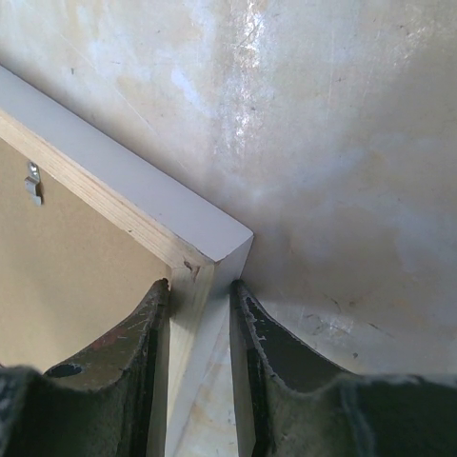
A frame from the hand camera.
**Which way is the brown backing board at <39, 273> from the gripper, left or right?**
Hmm, left.

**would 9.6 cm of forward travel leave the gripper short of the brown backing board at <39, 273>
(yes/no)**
no

